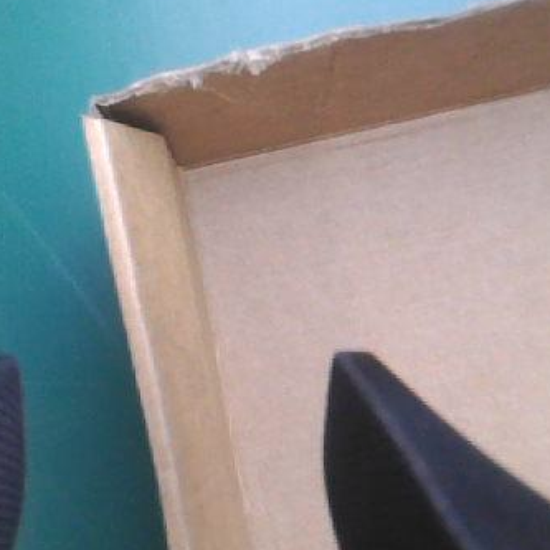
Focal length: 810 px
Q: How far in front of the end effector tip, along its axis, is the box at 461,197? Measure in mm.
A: 147 mm.
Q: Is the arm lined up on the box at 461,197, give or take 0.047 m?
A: no
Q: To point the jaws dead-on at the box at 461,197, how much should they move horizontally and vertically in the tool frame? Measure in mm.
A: Right 94 mm and down 22 mm.
